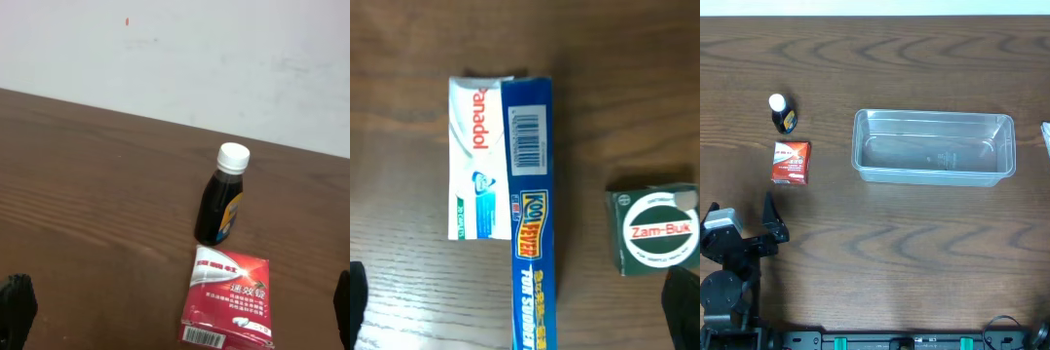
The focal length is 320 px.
Tell me how far the end effector's fingertips are from the small green Zam-Buk box @ (656, 230). Answer in m. No need to be exact. Digits only. Answer: 0.17
